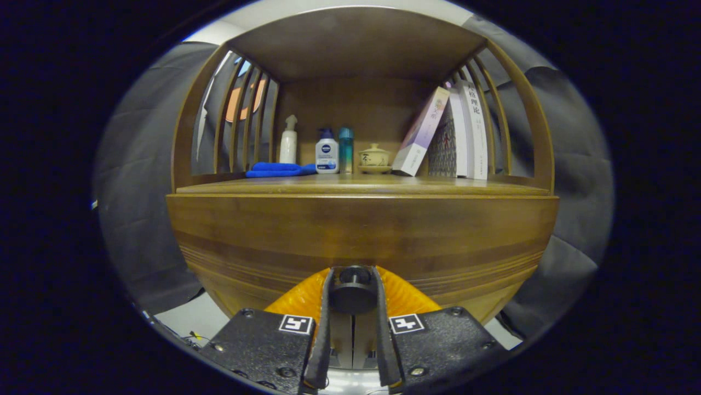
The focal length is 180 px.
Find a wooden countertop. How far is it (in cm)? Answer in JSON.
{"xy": [362, 187], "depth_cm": 13.4}
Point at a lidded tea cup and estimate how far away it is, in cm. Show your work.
Location: (374, 158)
Opposite edges: (359, 158), (389, 158)
Size in pixels = 389 − 359 = 30 px
Actual size ≈ 7.3 cm
Depth = focal length × actual size / size in pixels = 180 × 7.3 / 30 = 43.8 cm
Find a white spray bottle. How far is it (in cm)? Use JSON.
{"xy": [288, 141], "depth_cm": 45.3}
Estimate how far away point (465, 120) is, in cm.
28.0
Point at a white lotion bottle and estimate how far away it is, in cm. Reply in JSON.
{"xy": [327, 153], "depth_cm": 44.6}
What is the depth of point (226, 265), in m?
0.153
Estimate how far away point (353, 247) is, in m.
0.139
